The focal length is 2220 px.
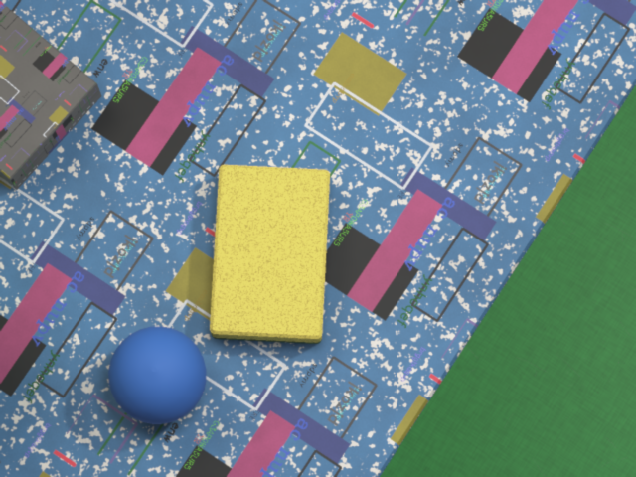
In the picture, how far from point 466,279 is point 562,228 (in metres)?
0.80

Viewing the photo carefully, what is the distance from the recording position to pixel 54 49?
1466 millimetres

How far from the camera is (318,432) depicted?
1.46 meters

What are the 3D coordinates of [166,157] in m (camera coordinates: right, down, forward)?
(-0.102, -0.054, 1.491)

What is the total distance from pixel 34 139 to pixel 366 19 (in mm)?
240

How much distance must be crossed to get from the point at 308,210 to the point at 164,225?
100 mm

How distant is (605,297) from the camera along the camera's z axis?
2.24 meters

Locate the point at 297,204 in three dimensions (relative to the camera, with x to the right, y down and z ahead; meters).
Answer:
(-0.013, -0.023, 1.457)

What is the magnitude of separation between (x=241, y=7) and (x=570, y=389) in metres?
0.84

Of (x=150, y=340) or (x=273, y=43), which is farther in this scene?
(x=273, y=43)

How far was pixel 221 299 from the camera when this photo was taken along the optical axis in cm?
144.6

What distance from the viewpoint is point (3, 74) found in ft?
4.80

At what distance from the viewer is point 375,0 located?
4.957ft

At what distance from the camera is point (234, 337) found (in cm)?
145.5

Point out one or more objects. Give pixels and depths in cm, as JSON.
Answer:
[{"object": "sponge", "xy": [269, 254], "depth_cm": 145.1}]

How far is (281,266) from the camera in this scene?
57.07 inches
